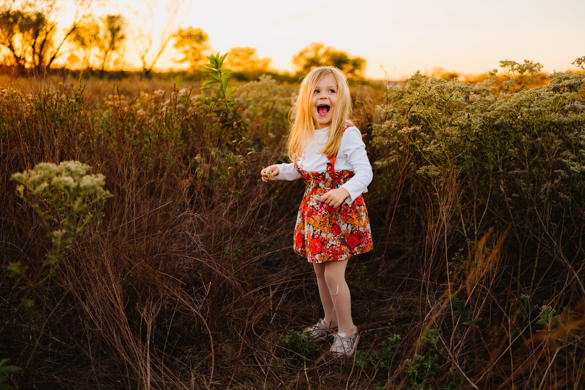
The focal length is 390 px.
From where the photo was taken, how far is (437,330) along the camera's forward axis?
6.16 feet

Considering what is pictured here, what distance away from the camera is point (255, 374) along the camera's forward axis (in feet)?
6.56

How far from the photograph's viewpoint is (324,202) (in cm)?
220

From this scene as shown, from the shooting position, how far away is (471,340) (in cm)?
213

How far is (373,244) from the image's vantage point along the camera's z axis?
3179 mm

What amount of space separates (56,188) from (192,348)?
1.11 m

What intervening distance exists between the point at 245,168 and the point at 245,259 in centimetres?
61

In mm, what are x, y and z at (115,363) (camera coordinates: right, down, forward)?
(-843, 804, 1861)

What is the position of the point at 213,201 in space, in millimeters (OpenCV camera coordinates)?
(-514, 45, 2542)

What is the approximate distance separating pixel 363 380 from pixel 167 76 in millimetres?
13745

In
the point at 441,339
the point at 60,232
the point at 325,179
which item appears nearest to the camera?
the point at 60,232

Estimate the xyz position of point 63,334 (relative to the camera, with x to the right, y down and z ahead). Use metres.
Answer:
(-1.19, 0.73, 2.04)

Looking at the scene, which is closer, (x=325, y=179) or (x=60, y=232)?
(x=60, y=232)

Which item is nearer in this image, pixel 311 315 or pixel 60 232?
pixel 60 232

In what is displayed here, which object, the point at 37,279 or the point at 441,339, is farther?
the point at 441,339

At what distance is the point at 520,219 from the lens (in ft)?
7.85

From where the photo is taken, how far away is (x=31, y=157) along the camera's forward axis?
2.53 m

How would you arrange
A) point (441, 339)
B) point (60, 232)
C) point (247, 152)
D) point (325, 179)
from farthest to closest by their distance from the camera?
1. point (247, 152)
2. point (325, 179)
3. point (441, 339)
4. point (60, 232)

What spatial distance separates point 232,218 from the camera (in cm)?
299

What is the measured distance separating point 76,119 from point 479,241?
2.76 m

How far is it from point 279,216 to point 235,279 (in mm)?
1423

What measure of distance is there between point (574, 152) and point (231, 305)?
213 centimetres

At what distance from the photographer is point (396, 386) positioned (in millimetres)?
1887
